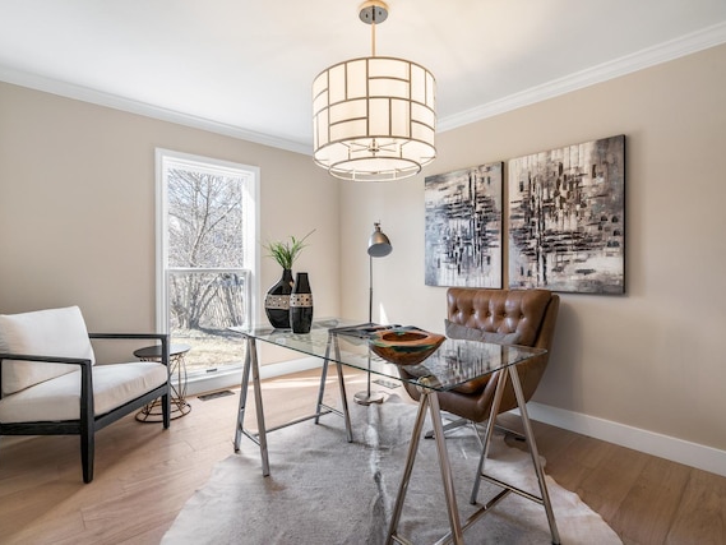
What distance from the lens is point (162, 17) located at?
6.82 ft

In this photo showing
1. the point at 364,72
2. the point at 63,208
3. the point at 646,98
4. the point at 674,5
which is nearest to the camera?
the point at 364,72

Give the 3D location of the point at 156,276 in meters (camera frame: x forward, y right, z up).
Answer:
(3.33, -1.75, -0.03)

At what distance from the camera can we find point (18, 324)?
233 centimetres

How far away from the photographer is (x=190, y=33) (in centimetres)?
223

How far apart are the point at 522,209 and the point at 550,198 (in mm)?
213

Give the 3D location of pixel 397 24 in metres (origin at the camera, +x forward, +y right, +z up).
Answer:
(2.14, 0.19, 1.34)

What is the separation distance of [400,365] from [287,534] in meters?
0.92

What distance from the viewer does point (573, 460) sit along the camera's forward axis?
2358mm

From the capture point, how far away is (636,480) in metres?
2.13

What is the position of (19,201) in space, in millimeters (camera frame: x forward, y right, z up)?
(2716, -2363, 491)

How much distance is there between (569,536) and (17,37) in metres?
3.83

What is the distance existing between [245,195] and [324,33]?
2.06 m

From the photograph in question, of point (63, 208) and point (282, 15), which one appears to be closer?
point (282, 15)

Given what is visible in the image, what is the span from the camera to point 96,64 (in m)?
2.57

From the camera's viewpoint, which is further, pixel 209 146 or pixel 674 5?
pixel 209 146

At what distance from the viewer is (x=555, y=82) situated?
2780 millimetres

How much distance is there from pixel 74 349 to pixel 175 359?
724mm

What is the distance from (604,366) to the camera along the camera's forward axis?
262 centimetres

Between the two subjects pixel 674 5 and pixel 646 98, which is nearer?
pixel 674 5

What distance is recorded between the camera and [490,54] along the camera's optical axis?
95.9 inches

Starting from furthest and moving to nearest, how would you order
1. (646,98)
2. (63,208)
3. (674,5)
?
(63,208), (646,98), (674,5)

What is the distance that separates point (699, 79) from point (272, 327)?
9.53ft
